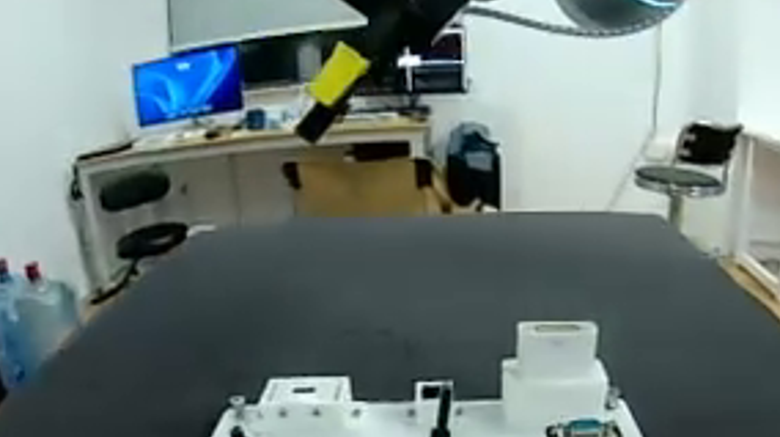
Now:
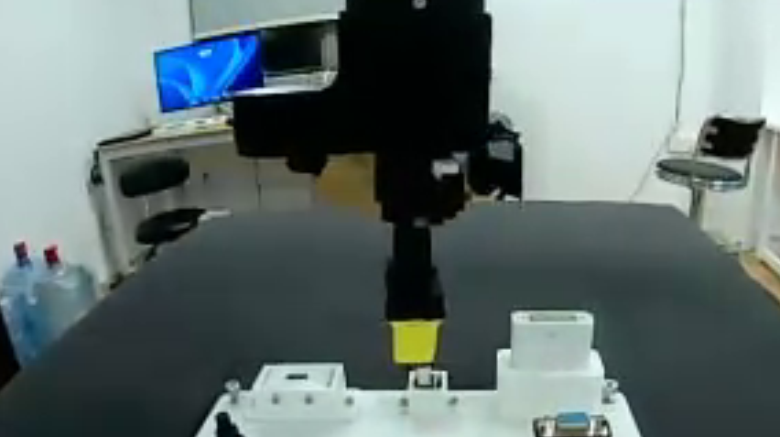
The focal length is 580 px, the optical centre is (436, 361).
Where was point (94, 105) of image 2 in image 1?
[74, 120]
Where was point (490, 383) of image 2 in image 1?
[495, 393]
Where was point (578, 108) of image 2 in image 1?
[555, 118]
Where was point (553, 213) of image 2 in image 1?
[545, 224]
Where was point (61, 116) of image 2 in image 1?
[42, 131]
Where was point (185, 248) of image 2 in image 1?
[179, 263]
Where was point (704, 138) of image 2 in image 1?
[682, 145]
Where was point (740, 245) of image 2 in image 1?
[718, 251]
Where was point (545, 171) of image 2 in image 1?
[522, 181]
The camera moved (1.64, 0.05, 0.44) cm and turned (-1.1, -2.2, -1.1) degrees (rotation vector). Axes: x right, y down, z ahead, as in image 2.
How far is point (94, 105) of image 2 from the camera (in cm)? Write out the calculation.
In image 1: (74, 120)
Lens distortion: too large to triangulate
Depth ≈ 215.7 cm
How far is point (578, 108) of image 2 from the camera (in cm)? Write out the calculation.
In image 1: (555, 118)
Lens distortion: too large to triangulate
Depth ≈ 273.9 cm
